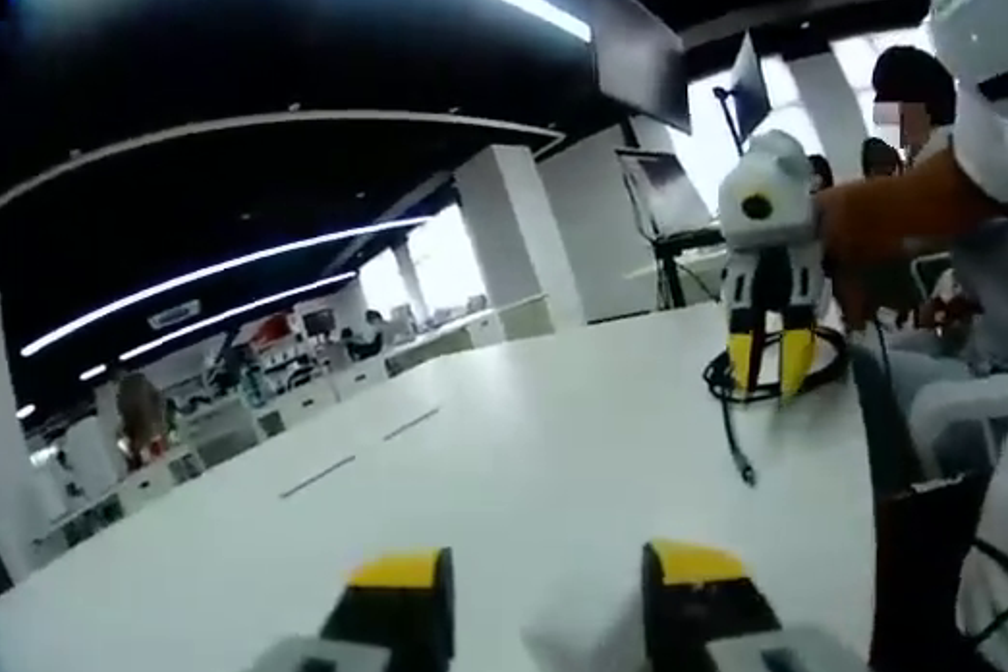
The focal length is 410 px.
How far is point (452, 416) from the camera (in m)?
0.581
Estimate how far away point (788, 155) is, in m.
0.237
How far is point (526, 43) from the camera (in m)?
2.636
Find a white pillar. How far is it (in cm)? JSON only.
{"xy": [504, 205], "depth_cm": 447.8}
